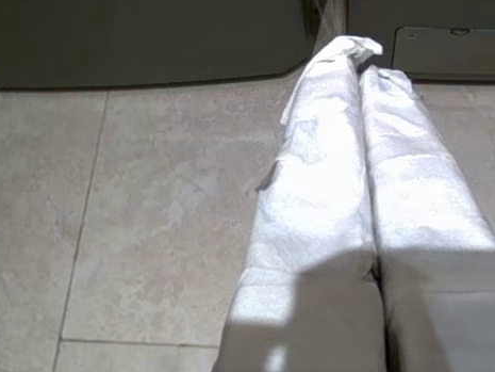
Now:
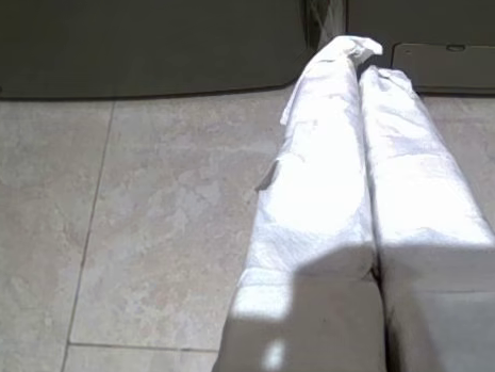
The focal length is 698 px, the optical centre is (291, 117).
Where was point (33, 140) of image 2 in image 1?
[25, 131]
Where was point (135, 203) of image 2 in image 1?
[130, 194]
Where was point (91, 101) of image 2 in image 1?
[84, 91]
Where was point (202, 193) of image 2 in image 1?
[199, 184]
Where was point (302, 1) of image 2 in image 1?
out of view
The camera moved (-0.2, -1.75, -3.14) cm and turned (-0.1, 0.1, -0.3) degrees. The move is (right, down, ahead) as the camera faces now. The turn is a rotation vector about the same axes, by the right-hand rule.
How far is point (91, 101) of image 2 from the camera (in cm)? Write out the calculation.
Match in image 1: (84, 91)
Lens distortion: small
With the camera's turn undone = (84, 91) rotated by (0.1, -0.1, 0.3) degrees = (83, 89)
Shift in y = 89 − 101 = -12 px
Pixels from centre = 89 − 117 = -28 px
Depth = (focal length × move down − pixels from centre × move ahead) ÷ shift = (698 × (-1.75) − (-28) × (-3.14)) ÷ (-12) = (-1221.5 − 87.92) ÷ (-12) = -1309.42 ÷ (-12) = 109.1 cm
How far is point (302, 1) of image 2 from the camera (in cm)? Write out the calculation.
Match in image 1: out of view, so can't triangulate
Estimated depth ≈ 93.2 cm
